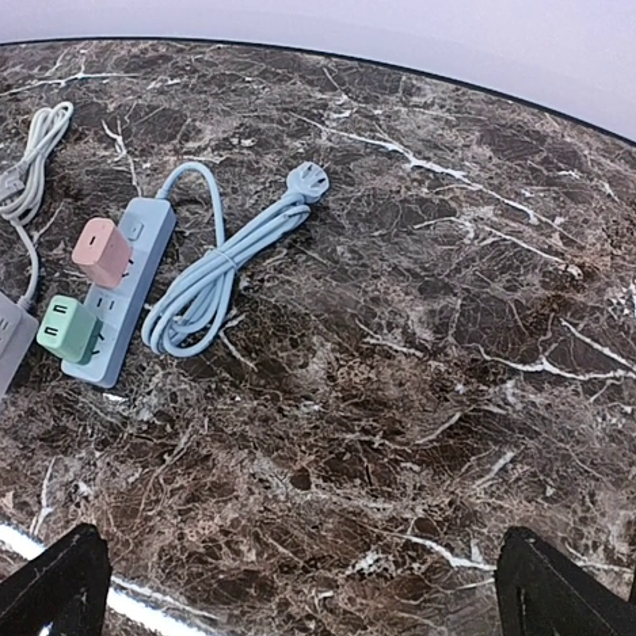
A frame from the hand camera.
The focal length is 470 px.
[INFO] forward gripper travel left to the socket at [148, 221]: 328 mm.
[INFO] pre-approach end effector alignment for the socket at [148, 221]: 139 mm left, then 1 mm up.
[INFO] the green plug at [67, 335] side relative to gripper (left/right): Left.
[INFO] the pink plug at [103, 254] L/R of the gripper: Left.
[INFO] the pink plug at [103, 254] along-axis offset from the fingertips: 261 mm.
